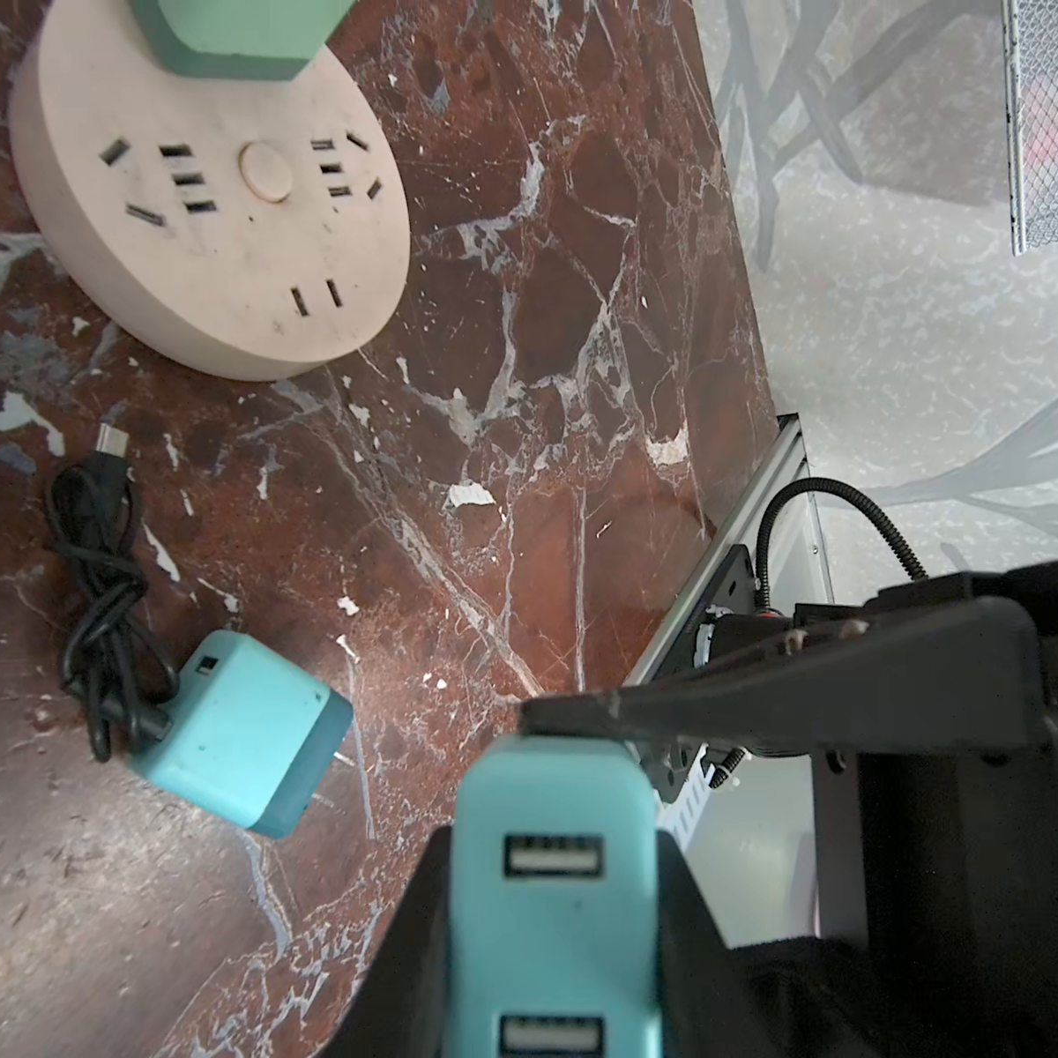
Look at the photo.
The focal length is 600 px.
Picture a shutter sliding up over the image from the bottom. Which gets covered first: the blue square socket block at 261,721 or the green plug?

the blue square socket block

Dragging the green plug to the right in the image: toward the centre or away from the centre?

toward the centre

